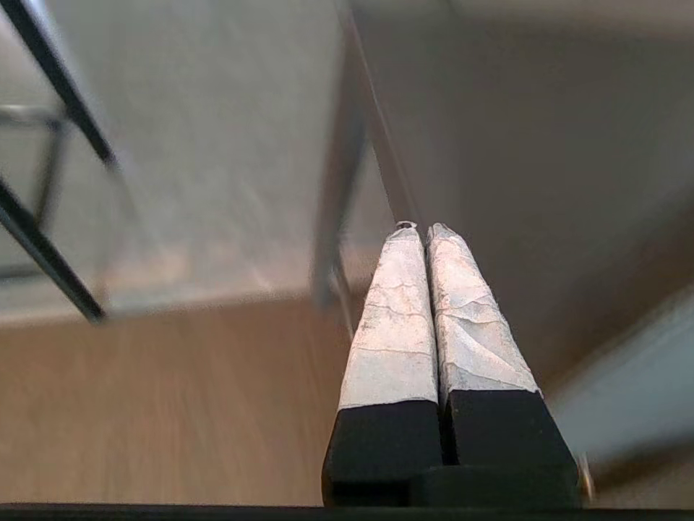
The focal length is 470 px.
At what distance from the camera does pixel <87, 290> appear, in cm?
Roughly 86.1 cm.
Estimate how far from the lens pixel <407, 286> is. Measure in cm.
About 10.3 cm.
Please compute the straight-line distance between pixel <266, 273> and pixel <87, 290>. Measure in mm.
The distance is about 311 mm.
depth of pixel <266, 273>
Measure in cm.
Close to 93.0 cm.
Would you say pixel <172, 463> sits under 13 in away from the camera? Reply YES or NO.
NO
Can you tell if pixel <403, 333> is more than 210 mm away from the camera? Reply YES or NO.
NO
